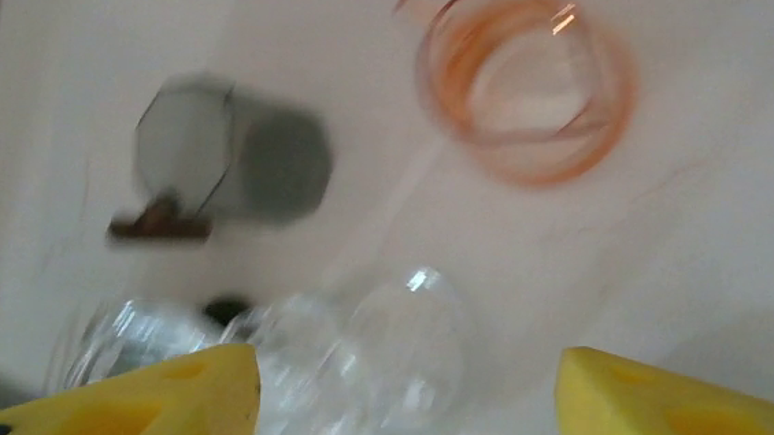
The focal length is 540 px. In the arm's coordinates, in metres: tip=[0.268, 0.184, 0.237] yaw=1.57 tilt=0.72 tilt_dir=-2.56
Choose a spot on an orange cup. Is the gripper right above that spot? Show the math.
Orange cup: pixel (526, 97)
Spot straight below the gripper: (587, 284)
Offset right in the image ~ -0.030 m
Offset up in the image ~ 0.108 m
Image right, in the arm's axes = (cos(yaw), sin(yaw)) = (cos(1.57), sin(1.57)) = (0.001, 1.000)
Image up, in the arm's axes = (-sin(yaw), cos(yaw)) = (-1.000, 0.001)
Move = offset right * image right + offset up * image up = -0.030 * (0.001, 1.000) + 0.108 * (-1.000, 0.001) = (-0.108, -0.030) m
New position = tip + move = (0.268, 0.184) + (-0.108, -0.030) = (0.160, 0.154) m
Length of the move = sqrt((-0.108)**2 + (-0.030)**2) = 0.112 m
Lined up (within 0.02 m)? 0.112 >= 0.02, so no
